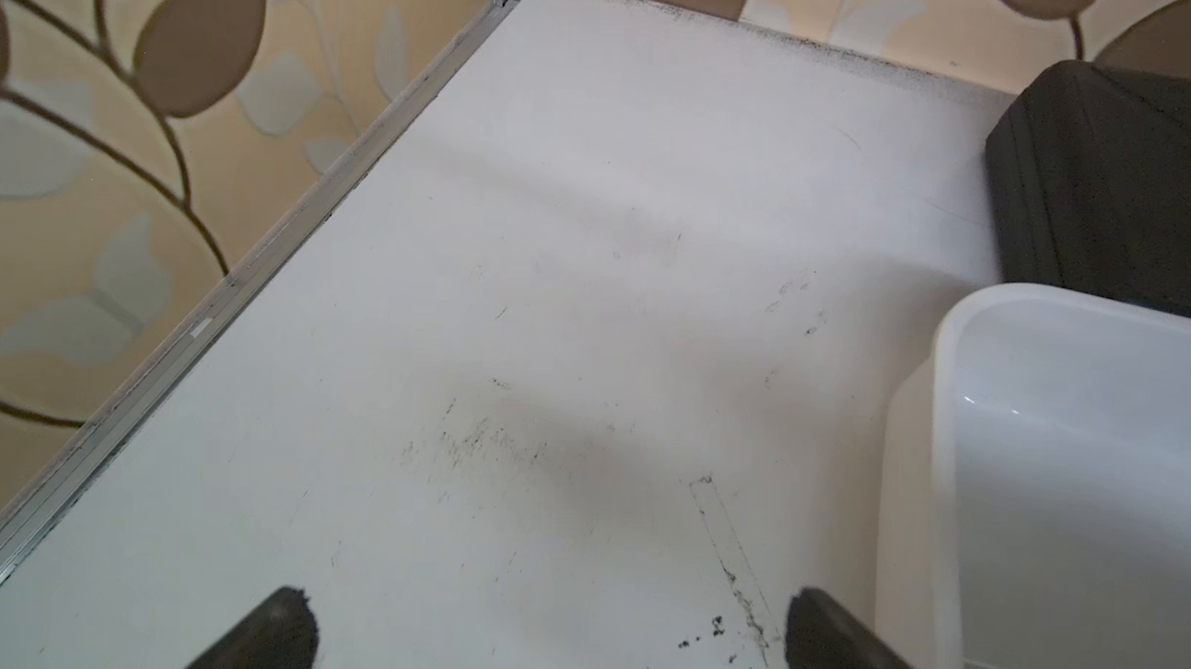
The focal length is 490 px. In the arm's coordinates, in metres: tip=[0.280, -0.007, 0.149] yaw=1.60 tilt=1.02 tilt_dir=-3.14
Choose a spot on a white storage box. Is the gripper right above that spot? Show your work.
White storage box: at (1067, 497)
Spot straight below the gripper: (543, 641)
Offset right in the image: about 0.252 m
Offset up in the image: about 0.054 m
Image right, in the arm's axes = (cos(yaw), sin(yaw)) = (cos(1.60), sin(1.60)) = (-0.029, 1.000)
Image up, in the arm's axes = (-sin(yaw), cos(yaw)) = (-1.000, -0.029)
Move = offset right * image right + offset up * image up = 0.252 * (-0.029, 1.000) + 0.054 * (-1.000, -0.029) = (-0.061, 0.250) m
Goal = tip + move = (0.280, -0.007) + (-0.061, 0.250) = (0.219, 0.243) m
Distance to move = sqrt((-0.061)^2 + 0.250^2) = 0.257 m
Lined up (within 0.02 m)? 0.257 >= 0.02, so no
